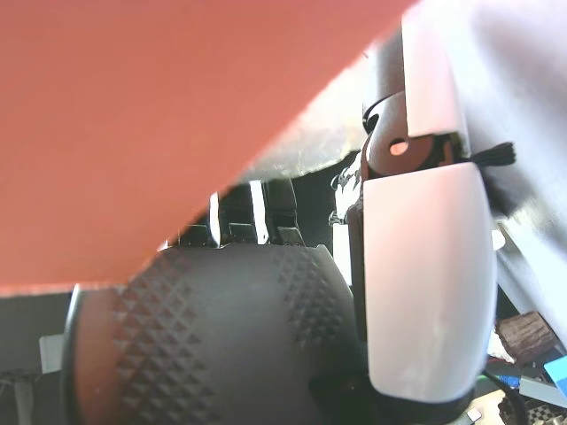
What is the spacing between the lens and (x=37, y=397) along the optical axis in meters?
1.518

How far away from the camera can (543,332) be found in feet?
1.036

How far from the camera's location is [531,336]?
32.1 cm

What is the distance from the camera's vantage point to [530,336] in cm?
32.1

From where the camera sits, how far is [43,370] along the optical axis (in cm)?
151.6

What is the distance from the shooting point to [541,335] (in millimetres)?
316
